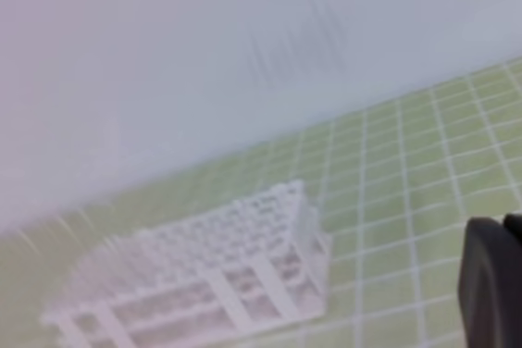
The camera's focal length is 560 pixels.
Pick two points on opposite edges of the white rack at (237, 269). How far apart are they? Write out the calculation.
Actual span ~ 25.3 cm
Edges: (58, 327), (330, 240)
Apparent span = sqrt((330 - 58)**2 + (327 - 240)**2) = 286 px
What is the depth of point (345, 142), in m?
0.732
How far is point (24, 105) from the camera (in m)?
0.899
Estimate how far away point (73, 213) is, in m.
0.935
